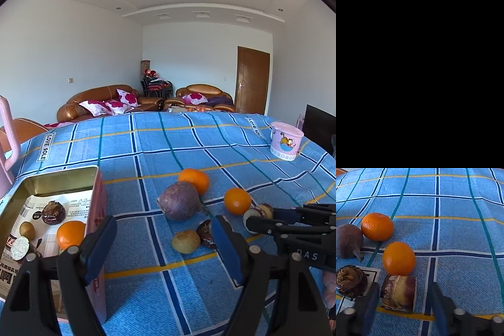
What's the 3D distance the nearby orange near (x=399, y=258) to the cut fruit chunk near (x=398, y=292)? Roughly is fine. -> 39 millimeters
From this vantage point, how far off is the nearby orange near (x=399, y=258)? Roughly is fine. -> 131 millimeters
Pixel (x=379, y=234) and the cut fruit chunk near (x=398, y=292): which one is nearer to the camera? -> the cut fruit chunk near (x=398, y=292)
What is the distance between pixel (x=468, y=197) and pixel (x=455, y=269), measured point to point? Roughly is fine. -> 186 millimeters
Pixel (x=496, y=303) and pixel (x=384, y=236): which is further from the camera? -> pixel (x=384, y=236)
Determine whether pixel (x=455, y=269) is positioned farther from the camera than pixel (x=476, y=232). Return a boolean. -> false
